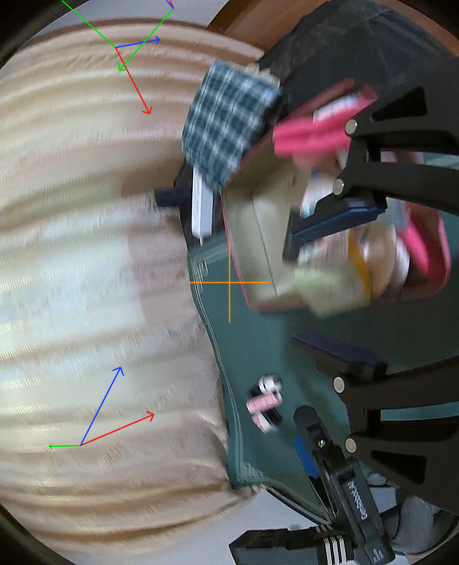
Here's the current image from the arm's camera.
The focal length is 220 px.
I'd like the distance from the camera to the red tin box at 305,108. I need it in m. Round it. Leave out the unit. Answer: 0.14
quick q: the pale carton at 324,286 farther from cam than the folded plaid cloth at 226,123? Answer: no
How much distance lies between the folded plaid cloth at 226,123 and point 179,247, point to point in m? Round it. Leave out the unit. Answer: 0.39
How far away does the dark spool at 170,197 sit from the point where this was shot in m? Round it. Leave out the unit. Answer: 0.45
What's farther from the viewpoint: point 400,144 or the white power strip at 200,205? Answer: white power strip at 200,205
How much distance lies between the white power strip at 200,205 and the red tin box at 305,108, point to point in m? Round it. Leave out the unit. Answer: 0.31
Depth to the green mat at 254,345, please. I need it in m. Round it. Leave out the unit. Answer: 0.41
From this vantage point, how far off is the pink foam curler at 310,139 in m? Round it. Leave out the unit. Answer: 0.15
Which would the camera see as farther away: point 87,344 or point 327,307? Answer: point 87,344
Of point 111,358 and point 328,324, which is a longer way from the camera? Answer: point 111,358
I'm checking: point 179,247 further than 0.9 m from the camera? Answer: no
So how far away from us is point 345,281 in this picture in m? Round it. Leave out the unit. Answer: 0.15
